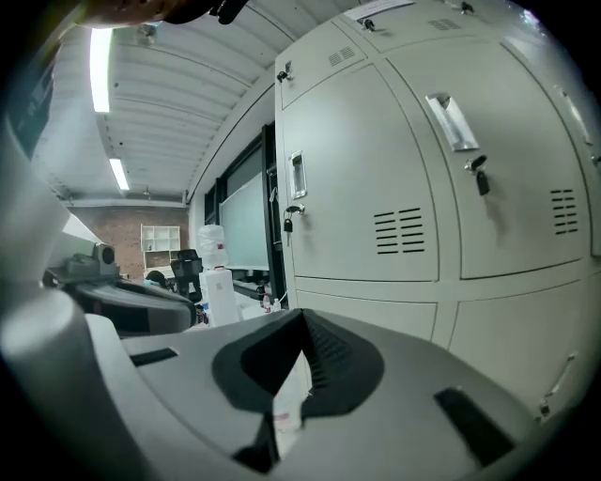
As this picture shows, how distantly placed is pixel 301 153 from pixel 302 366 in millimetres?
538

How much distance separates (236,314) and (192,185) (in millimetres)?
3472

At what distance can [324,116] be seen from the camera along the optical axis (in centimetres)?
24.0

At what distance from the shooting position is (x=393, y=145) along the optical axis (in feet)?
0.554

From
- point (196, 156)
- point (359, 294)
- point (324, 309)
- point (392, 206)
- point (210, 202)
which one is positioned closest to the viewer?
point (392, 206)

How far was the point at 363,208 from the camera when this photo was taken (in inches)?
8.23

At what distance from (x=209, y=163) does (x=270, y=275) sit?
7.660 ft

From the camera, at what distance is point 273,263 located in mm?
1440

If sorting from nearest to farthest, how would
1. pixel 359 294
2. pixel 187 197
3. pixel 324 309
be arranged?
1. pixel 359 294
2. pixel 324 309
3. pixel 187 197

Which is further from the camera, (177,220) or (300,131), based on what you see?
(177,220)

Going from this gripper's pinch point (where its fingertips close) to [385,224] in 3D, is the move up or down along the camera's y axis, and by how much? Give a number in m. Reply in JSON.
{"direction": "up", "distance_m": 0.075}

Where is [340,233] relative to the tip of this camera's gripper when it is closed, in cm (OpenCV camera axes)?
(7.2, -6.4, 13.1)

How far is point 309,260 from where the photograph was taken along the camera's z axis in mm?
283

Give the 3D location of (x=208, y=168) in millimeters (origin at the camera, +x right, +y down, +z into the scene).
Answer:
(-1787, -1370, 2266)

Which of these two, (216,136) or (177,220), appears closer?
(216,136)

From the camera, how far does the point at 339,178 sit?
23.2 cm

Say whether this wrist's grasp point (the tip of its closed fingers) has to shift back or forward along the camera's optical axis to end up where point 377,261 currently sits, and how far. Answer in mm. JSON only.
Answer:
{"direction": "forward", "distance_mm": 93}

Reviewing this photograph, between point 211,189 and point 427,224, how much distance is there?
3.959 m

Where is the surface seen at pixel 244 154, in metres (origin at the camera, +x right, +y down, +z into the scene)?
(-0.927, -1.377, 1.992)

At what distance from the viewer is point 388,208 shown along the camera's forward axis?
18.5 cm

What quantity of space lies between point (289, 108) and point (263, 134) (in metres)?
1.619

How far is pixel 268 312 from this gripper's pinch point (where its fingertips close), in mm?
1432

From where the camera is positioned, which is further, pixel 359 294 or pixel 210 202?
pixel 210 202

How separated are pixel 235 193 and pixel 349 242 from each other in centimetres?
244.7

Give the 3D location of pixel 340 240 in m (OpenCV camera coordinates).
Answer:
(0.065, 0.002, 0.238)

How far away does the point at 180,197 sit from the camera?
3.370 metres

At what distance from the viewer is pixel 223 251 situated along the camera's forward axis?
1386 millimetres
